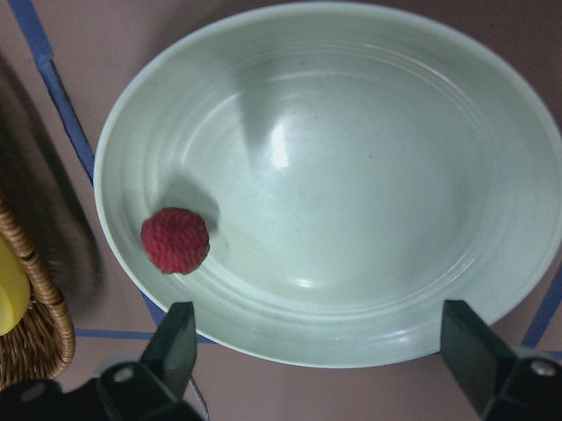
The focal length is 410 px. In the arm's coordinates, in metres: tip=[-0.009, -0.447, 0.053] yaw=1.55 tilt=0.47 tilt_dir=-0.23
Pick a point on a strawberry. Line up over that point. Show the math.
Strawberry: pixel (174, 234)
Spot straight below the gripper: (323, 225)
Error right in the image ~ -0.070 m
Error up in the image ~ 0.001 m
Image right, in the arm's axes = (cos(yaw), sin(yaw)) = (cos(1.55), sin(1.55)) = (0.021, 1.000)
Image up, in the arm's axes = (-sin(yaw), cos(yaw)) = (-1.000, 0.021)
Move = error right * image right + error up * image up = -0.070 * (0.021, 1.000) + 0.001 * (-1.000, 0.021) = (-0.002, -0.070) m
New position = tip + move = (-0.009, -0.447) + (-0.002, -0.070) = (-0.011, -0.517) m
Length of the move = sqrt((-0.002)**2 + (-0.070)**2) = 0.070 m
Already lined up (within 0.02 m)? 0.070 >= 0.02, so no
